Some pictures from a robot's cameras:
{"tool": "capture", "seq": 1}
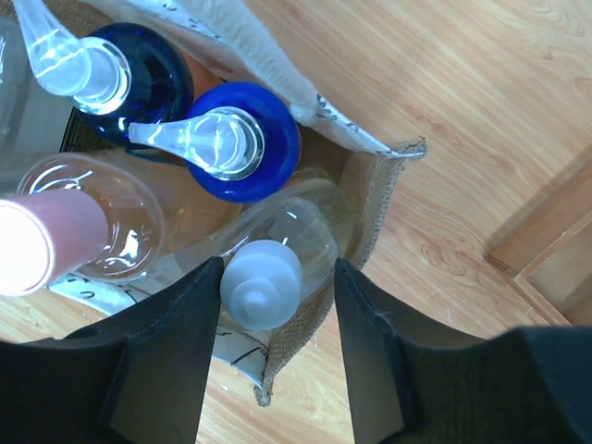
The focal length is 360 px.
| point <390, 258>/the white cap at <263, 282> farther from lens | Point <390, 258>. |
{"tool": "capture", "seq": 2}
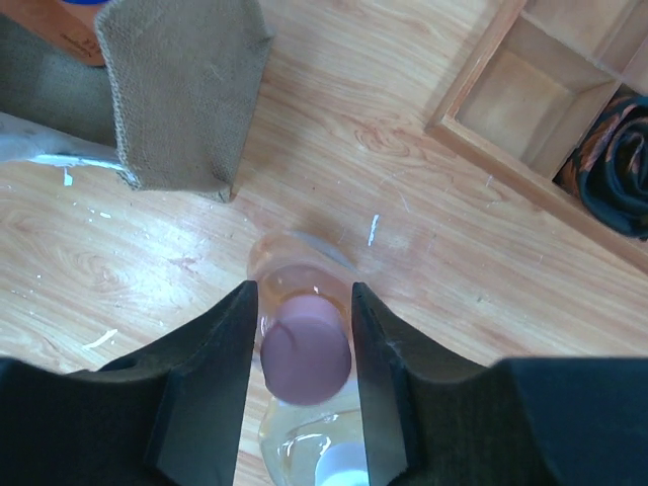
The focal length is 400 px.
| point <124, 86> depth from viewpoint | 0.160 m. |
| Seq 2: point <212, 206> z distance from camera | 0.322 m. |
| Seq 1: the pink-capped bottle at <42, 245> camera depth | 0.106 m. |
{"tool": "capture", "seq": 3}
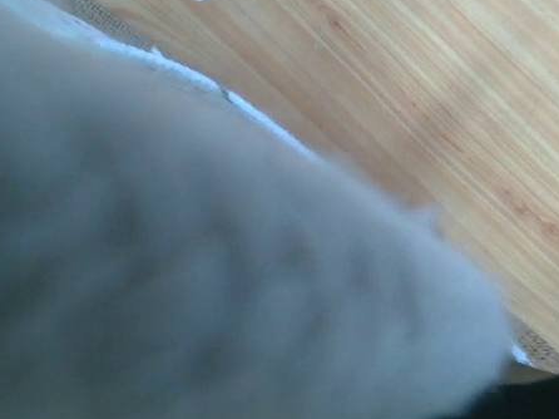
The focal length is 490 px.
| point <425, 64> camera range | 0.231 m. |
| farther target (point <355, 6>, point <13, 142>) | Point <355, 6>. |
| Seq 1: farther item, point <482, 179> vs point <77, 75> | Point <482, 179>. |
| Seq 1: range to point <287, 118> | 0.162 m. |
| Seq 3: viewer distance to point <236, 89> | 0.235 m. |
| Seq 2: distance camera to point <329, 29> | 0.306 m. |
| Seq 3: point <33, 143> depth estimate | 0.162 m. |
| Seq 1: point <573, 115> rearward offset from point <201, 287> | 0.171 m. |
